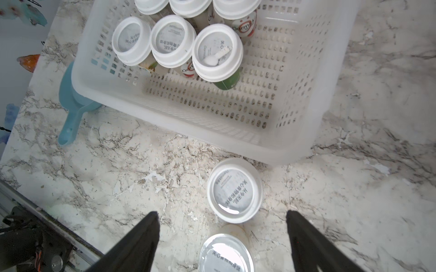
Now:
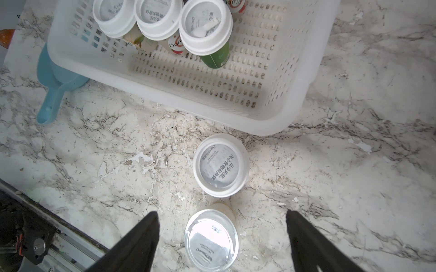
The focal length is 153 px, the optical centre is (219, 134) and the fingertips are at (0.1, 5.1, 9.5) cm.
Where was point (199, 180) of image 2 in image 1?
[213, 205]
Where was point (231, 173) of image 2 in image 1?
[245, 198]
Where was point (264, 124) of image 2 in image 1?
[276, 153]
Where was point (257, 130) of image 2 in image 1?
[271, 161]
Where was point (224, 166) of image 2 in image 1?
[237, 191]
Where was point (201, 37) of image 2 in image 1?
[213, 66]
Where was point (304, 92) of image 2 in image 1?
[318, 122]
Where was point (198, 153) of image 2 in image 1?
[212, 178]
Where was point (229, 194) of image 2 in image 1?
[243, 220]
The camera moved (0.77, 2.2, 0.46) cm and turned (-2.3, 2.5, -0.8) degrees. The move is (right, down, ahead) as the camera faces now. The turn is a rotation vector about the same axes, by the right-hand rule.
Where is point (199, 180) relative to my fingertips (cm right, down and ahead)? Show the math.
In image 1: (213, 205)
Lens distortion: small, but non-square pixels can throw off triangulation
Depth ≈ 18.3 cm
Right of the camera ≈ -2.3 cm
Down from the camera ≈ 5.1 cm
From the fingertips = (right, down, depth) - fingertips = (-2.3, 5.1, 18.3) - (0.1, 5.1, 9.5) = (-2.4, 0.0, 8.8) cm
Between the fingers? no
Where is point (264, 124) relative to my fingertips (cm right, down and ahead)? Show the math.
In image 1: (276, 153)
Lens distortion: small
Corrected for the turn = (276, 153) rotated by (2.3, -2.5, 0.8) degrees = (268, 147)
Parallax in y = 147 - 124 = 23 px
Pixels from centre = 147 - 134 = 13 px
Depth = (focal length * move down - pixels from centre * move ahead) / parallax = (153 * 2.2 - 13 * 0.46) / 23 = (336.6 - 5.98) / 23 = 330.62 / 23 = 14.4 cm
Right of the camera = (x - centre x) * depth / focal length = (264 - 219) * 14.4 / 153 = 4.2 cm
Down from the camera = (y - centre y) * depth / focal length = (124 - 134) * 14.4 / 153 = -0.9 cm
From the fingertips = (right, down, depth) - fingertips = (4.2, -0.9, 14.4) - (0.1, 5.1, 9.5) = (4.1, -6.0, 4.9) cm
Between the fingers? no
